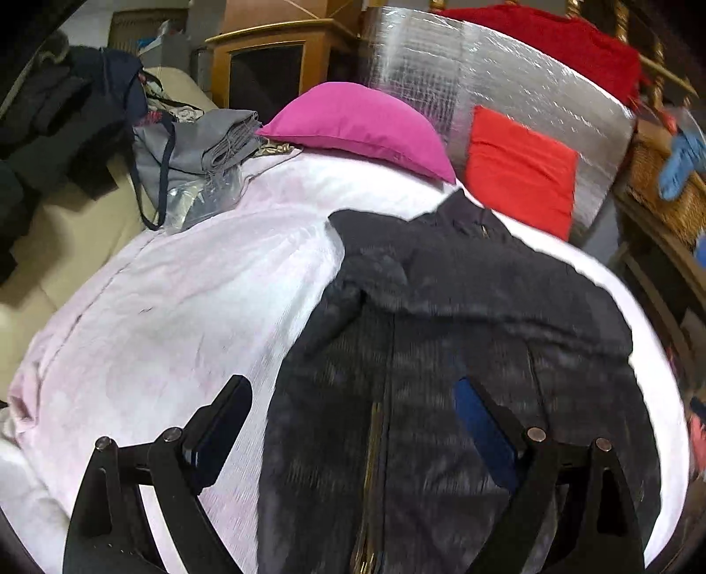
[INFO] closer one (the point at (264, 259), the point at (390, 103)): the point at (264, 259)
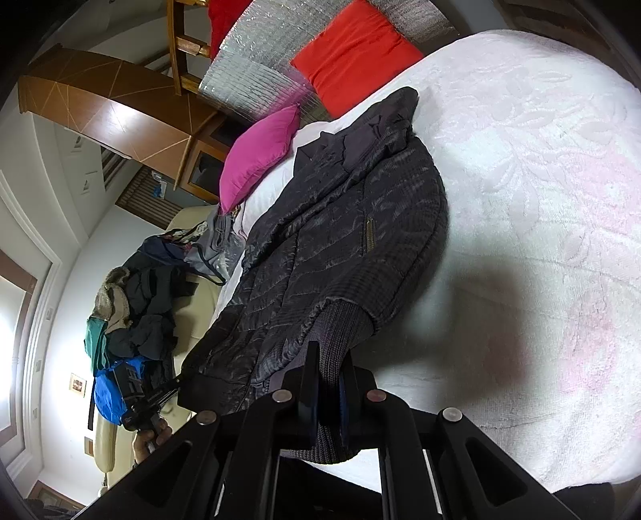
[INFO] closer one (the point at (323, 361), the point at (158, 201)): the point at (323, 361)
